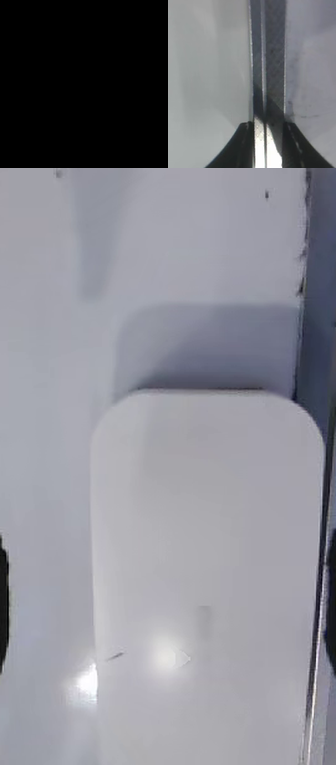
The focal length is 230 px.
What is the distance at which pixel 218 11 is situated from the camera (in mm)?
106

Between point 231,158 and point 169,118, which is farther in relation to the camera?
point 169,118

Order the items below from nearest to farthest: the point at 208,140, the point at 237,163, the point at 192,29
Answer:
the point at 237,163
the point at 192,29
the point at 208,140

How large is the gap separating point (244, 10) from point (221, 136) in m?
0.067

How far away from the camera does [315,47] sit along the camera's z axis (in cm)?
11.0

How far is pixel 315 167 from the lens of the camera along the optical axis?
0.254 feet

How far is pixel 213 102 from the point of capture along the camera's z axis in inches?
4.78

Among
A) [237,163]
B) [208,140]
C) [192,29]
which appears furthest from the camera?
[208,140]

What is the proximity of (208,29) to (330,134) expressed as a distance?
0.084 m

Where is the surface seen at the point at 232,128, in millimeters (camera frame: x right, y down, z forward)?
(-10, 24, 127)

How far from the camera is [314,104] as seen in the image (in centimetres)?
12.0

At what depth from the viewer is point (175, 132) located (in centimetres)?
12.7

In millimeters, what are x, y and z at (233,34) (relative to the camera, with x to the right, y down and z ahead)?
(-9, -23, 109)

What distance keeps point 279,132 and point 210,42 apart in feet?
0.189

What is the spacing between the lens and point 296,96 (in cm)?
11.8

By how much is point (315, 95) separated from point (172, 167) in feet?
0.293

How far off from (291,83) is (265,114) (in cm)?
2.0

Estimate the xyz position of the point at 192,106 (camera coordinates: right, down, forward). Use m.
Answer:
(-0.030, 0.011, 0.122)

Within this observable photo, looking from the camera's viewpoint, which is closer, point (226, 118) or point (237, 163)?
point (237, 163)

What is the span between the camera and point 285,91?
115 millimetres

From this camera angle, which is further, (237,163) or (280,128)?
(280,128)

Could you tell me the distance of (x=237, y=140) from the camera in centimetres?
9.8

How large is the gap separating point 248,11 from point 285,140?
0.197 ft
